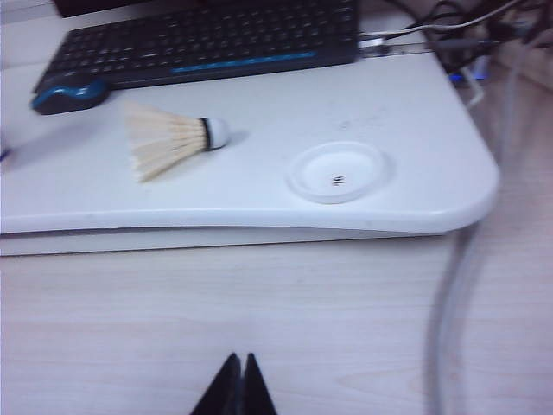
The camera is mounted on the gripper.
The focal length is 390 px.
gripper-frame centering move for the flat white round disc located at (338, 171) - 4.7 cm right; 4.8 cm down.
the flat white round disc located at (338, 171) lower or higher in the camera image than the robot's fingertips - Higher.
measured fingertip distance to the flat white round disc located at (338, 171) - 21.0 cm.
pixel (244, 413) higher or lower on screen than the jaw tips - Lower.
